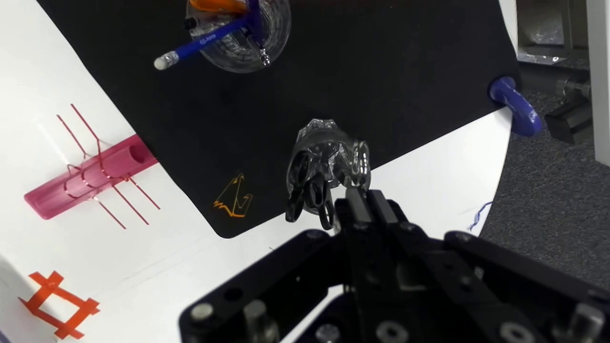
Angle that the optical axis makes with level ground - 67°
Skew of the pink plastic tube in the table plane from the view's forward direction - 66°
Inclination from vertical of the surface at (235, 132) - 90°
